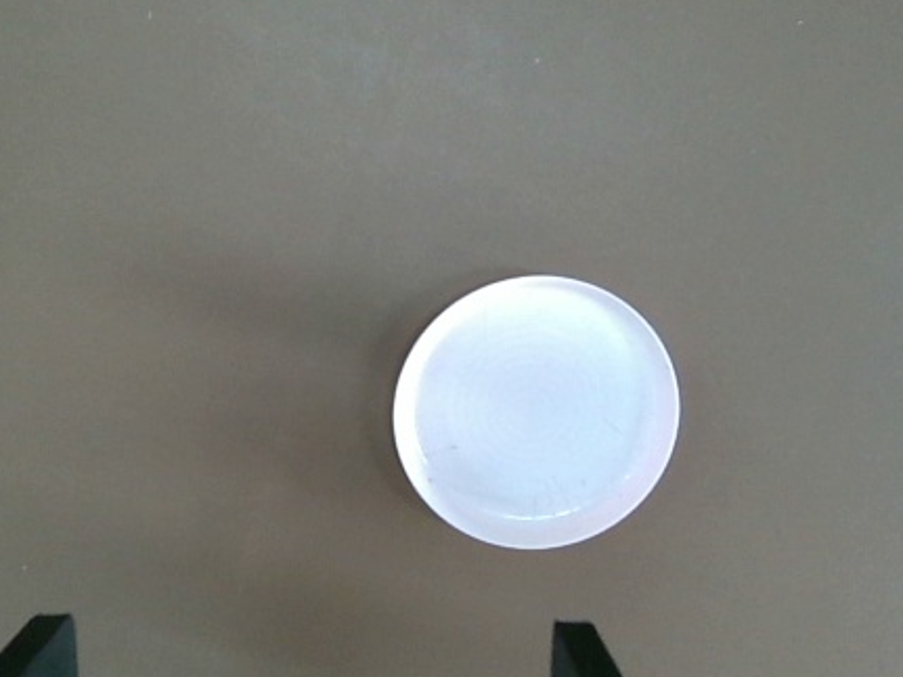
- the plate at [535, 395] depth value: 21.2 inches.
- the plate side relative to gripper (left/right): Right.
